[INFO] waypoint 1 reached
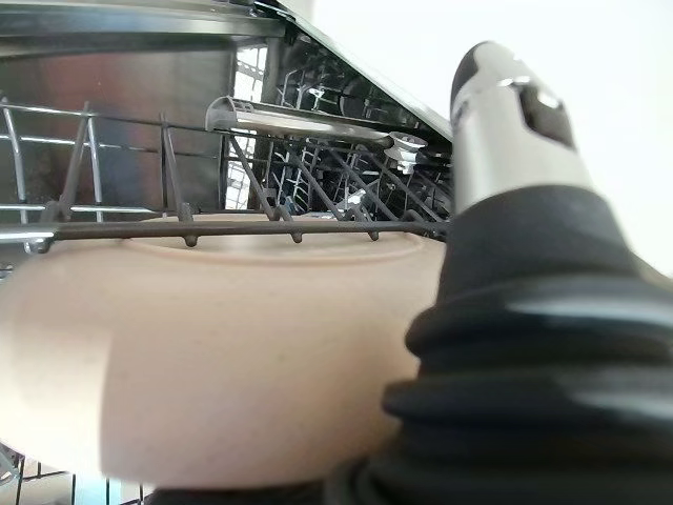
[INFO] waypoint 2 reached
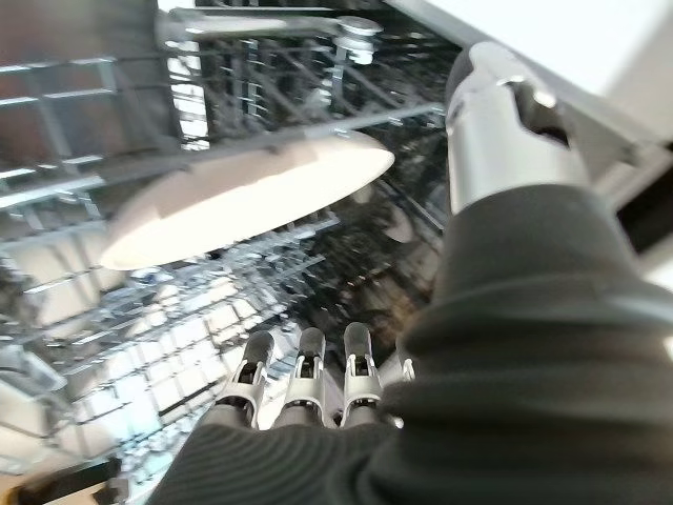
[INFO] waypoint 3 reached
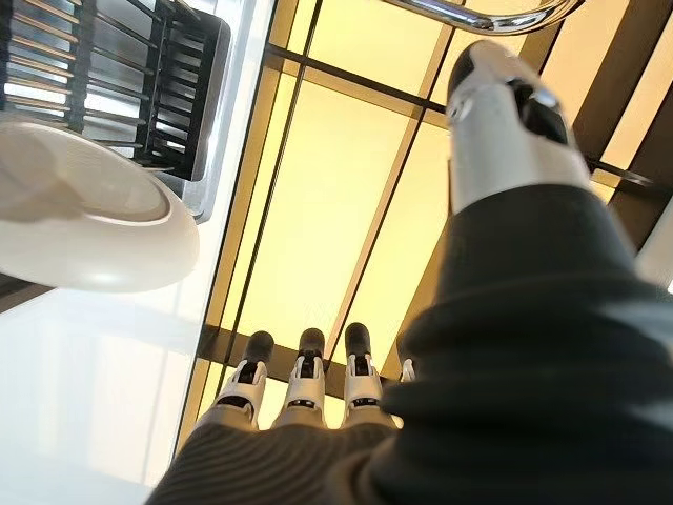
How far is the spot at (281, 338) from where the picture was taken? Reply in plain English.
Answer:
I'd estimate 0.731 metres.
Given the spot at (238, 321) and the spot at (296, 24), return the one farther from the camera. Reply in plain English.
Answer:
the spot at (238, 321)
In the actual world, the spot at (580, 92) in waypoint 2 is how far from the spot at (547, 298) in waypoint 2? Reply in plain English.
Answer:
They're about 0.126 metres apart.
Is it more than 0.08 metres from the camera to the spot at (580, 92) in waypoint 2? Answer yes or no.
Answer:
yes
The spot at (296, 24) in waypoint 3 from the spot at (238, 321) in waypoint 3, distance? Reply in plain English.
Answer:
About 0.576 metres, straight-line.
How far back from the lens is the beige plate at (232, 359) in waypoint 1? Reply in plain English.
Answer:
About 0.076 metres from the camera.
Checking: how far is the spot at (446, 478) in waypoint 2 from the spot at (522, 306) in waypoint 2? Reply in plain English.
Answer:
About 0.027 metres, straight-line.
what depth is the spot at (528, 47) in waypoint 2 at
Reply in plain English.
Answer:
0.132 metres or so.
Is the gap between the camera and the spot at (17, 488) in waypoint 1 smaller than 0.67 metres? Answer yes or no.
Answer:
yes
